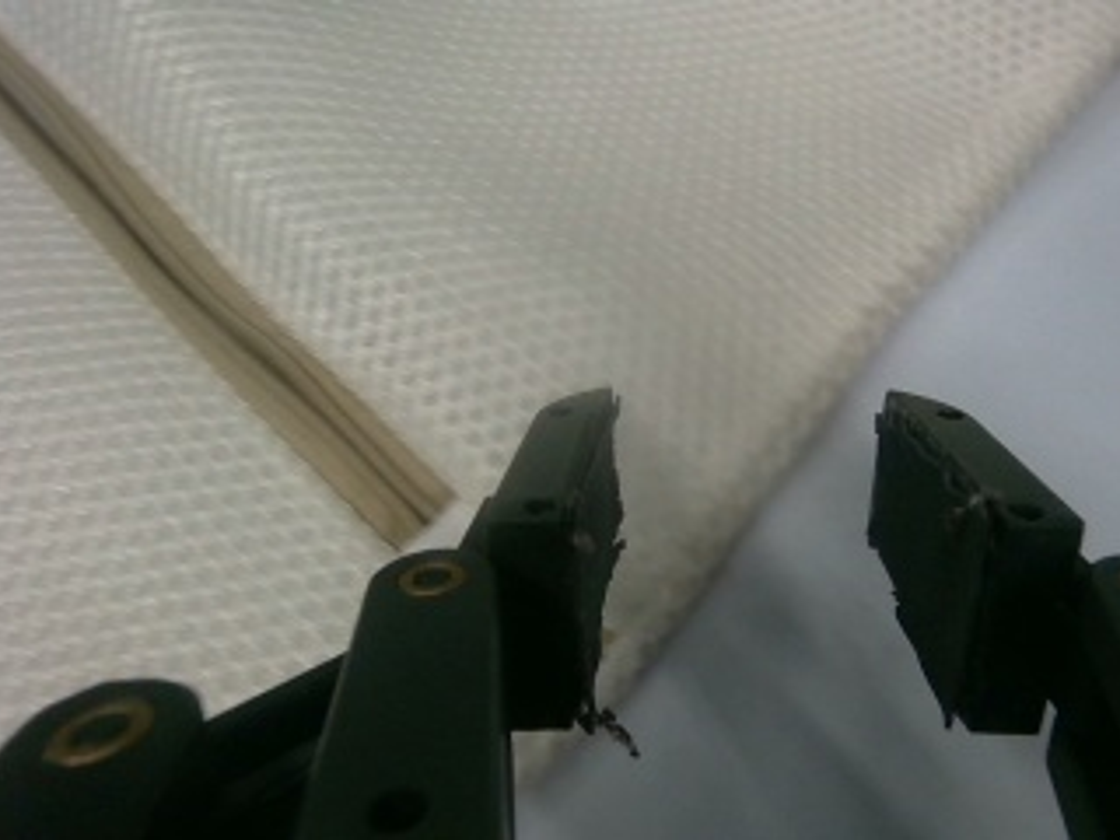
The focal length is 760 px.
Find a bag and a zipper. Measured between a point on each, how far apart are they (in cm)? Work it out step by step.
Bag: pixel (544, 211), depth ~ 15.0 cm
Zipper: pixel (190, 278), depth ~ 14.1 cm
Gap across the image ~ 6.6 cm
Depth gap = 15.0 - 14.1 = 0.9 cm
Distance = sqrt(gap across the image**2 + depth gap**2) = sqrt(6.6**2 + 0.9**2) = 6.7 cm
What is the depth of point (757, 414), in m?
0.13
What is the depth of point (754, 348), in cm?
13.8
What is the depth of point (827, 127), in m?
0.16
